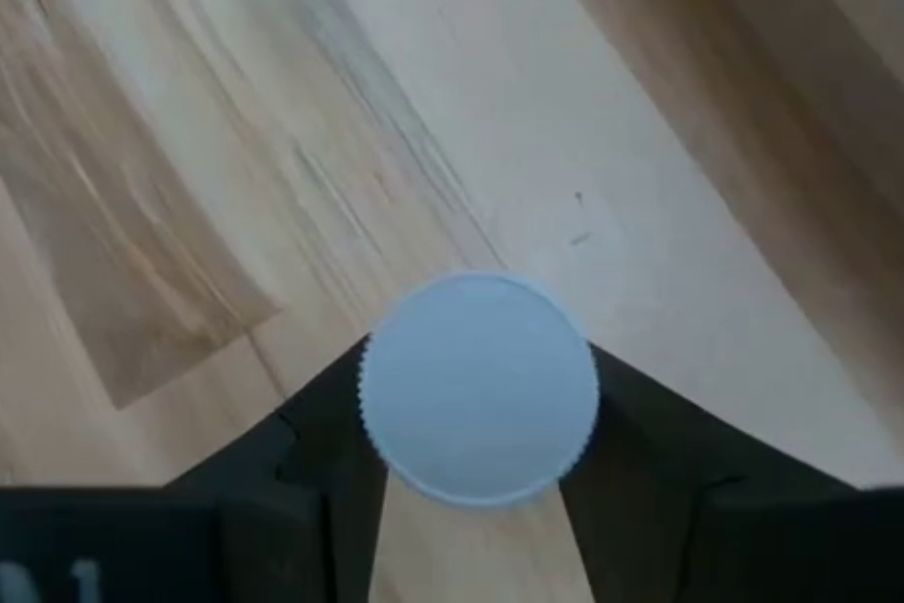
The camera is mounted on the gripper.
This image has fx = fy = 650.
- depth at the white round cap near 476,363: 7 centimetres.
